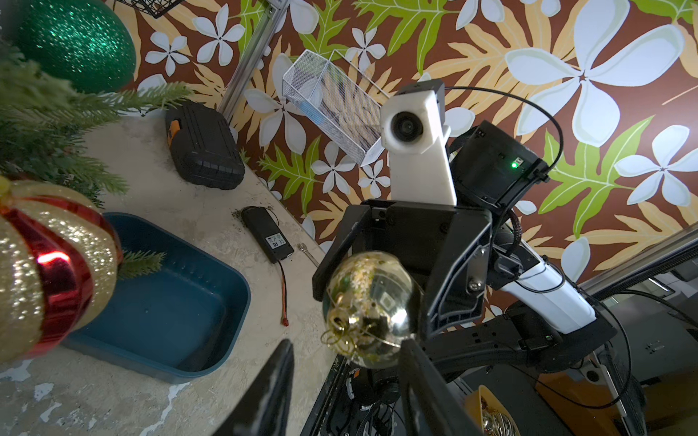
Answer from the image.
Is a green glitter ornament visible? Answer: yes
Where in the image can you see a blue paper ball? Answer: no blue paper ball visible
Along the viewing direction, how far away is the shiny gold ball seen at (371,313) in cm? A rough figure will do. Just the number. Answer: 11
